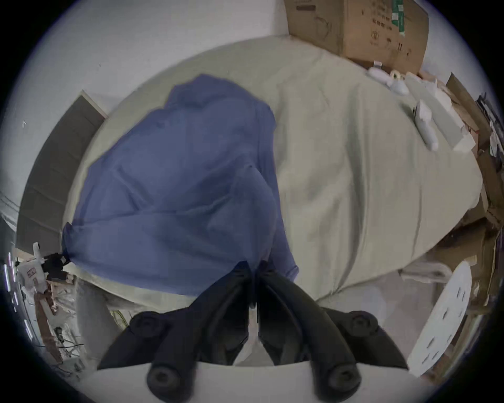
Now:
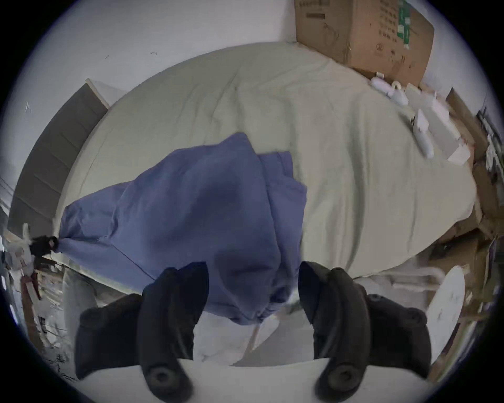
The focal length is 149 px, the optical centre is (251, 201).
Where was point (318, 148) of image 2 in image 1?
[314, 147]
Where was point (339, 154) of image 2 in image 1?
[337, 151]
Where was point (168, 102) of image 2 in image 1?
[163, 108]
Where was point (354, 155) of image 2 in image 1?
[353, 152]
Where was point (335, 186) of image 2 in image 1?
[333, 188]
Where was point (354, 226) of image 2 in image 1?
[353, 229]
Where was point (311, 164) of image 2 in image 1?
[306, 165]
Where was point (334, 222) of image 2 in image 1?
[332, 226]
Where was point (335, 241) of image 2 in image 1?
[333, 246]
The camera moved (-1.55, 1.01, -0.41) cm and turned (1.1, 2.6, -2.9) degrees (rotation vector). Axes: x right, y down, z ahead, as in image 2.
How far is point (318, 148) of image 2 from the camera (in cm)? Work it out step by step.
Match in image 1: (314, 147)
Lens distortion: too large to triangulate
Depth by eye ≈ 18.8 cm
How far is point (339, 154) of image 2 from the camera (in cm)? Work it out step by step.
Match in image 1: (337, 151)
Lens distortion: too large to triangulate
Depth by eye ≈ 18.1 cm
